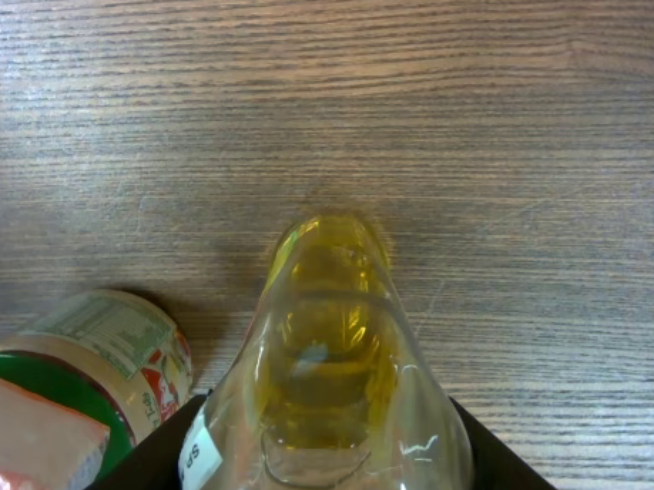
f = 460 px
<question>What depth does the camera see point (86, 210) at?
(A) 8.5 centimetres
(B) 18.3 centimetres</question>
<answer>(B)</answer>
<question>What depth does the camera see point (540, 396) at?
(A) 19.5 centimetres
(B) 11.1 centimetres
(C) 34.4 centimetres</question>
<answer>(A)</answer>
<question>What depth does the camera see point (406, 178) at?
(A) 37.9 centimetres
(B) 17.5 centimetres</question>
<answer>(B)</answer>
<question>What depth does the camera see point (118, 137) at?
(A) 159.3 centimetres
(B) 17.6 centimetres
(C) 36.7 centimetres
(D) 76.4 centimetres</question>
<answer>(B)</answer>
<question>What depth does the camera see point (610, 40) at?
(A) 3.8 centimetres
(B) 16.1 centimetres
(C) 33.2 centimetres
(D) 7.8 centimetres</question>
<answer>(B)</answer>
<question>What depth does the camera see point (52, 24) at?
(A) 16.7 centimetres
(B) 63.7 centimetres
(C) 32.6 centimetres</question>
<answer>(A)</answer>
